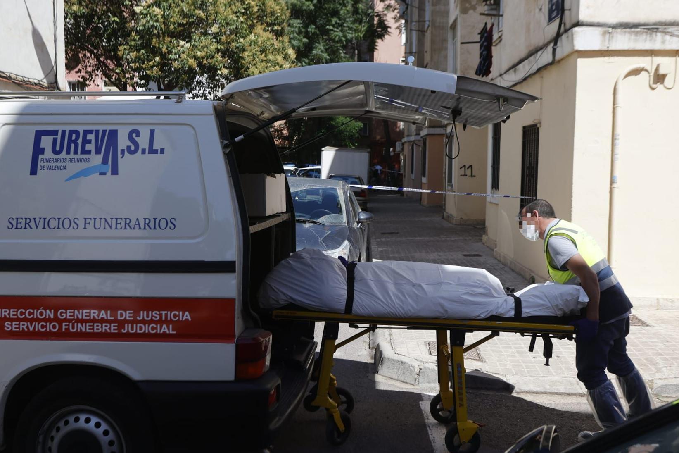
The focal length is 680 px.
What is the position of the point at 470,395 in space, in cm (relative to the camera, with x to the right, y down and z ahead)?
(111, 142, 578)

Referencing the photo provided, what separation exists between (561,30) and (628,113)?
4.80ft

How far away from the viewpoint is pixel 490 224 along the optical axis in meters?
14.4

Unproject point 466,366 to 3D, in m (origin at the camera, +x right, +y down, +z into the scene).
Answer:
(1.20, 1.33, 6.47)

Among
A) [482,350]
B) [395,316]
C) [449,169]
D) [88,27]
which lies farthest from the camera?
[449,169]

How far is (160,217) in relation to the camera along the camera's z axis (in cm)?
351

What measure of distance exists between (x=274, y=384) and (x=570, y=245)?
2.15 metres

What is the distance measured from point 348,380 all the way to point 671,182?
16.4 ft

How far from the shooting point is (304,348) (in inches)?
177

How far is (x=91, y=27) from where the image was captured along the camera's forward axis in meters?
18.1

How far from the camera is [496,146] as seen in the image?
13.8m

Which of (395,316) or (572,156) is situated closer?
(395,316)

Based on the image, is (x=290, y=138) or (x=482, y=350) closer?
(x=482, y=350)

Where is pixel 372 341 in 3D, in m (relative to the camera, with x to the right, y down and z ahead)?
(0.37, 1.29, 7.63)

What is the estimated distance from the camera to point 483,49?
47.7 feet

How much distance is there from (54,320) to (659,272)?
7453mm

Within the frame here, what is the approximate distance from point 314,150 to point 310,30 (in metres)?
8.50

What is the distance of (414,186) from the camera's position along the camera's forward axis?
34155 millimetres

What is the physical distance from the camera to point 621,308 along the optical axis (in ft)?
14.8

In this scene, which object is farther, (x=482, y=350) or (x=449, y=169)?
(x=449, y=169)

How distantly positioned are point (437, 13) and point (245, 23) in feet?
33.9

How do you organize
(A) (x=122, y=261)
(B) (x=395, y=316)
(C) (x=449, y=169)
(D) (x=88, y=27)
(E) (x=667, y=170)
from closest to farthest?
(A) (x=122, y=261), (B) (x=395, y=316), (E) (x=667, y=170), (D) (x=88, y=27), (C) (x=449, y=169)

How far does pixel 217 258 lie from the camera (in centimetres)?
349
